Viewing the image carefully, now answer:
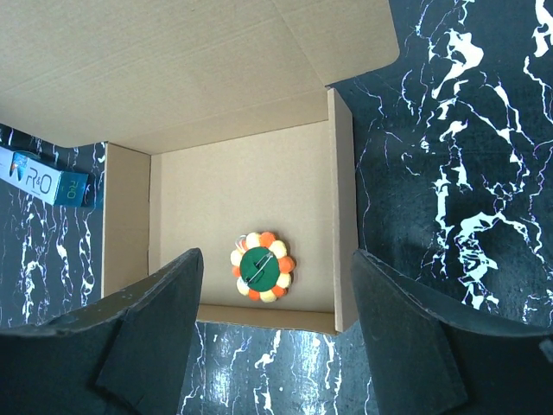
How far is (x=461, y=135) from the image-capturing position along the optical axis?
268mm

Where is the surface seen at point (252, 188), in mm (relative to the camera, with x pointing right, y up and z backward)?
(-28, 23, -349)

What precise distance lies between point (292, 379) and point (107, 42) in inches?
11.93

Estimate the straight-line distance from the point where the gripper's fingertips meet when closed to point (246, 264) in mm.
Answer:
181

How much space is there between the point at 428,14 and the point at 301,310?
284 mm

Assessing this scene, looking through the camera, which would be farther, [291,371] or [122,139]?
[122,139]

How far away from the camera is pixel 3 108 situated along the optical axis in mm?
270

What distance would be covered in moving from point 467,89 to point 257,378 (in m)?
0.320

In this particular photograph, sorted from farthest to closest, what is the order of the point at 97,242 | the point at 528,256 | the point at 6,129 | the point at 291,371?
the point at 6,129
the point at 97,242
the point at 291,371
the point at 528,256

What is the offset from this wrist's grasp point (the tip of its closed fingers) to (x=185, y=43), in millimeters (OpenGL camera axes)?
(-53, 117, -47)

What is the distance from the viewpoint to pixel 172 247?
0.393 m

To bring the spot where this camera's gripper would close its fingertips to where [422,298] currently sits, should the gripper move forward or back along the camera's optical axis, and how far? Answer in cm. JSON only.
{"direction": "back", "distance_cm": 6.1}

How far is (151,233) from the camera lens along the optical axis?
1.346 ft

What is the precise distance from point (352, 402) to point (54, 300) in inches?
17.45

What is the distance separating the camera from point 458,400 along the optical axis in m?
0.064

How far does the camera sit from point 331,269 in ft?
1.002

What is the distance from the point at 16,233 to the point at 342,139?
56.6 cm

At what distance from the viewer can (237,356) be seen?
34.4cm

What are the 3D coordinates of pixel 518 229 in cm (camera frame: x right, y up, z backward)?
(17.5, -1.3, -24.5)

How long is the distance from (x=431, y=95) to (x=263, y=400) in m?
0.318

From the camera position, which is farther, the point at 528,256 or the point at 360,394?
the point at 360,394

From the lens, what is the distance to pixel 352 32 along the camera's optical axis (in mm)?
180

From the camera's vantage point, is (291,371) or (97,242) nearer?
(291,371)

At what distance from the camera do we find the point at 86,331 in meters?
0.062

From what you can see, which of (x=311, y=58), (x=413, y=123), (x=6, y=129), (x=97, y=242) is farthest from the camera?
(x=6, y=129)

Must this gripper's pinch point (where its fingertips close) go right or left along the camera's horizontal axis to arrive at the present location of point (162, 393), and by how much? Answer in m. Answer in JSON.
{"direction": "left", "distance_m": 0.033}

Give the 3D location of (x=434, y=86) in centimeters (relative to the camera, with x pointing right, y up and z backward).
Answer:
(12.9, 10.4, -28.0)
